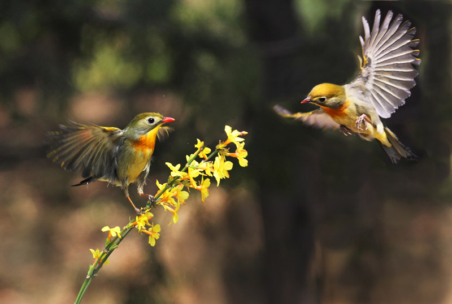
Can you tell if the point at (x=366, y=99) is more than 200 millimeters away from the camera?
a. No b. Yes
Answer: b
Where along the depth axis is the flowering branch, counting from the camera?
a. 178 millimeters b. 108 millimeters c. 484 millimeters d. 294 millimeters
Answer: c
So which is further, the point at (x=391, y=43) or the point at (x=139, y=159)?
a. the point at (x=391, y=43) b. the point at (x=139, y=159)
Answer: b
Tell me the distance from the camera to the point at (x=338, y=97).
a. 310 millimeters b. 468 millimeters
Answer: b
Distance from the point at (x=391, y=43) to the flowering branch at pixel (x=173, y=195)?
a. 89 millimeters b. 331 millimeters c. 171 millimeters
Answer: c
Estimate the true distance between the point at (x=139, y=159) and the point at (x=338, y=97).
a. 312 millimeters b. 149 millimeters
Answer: b
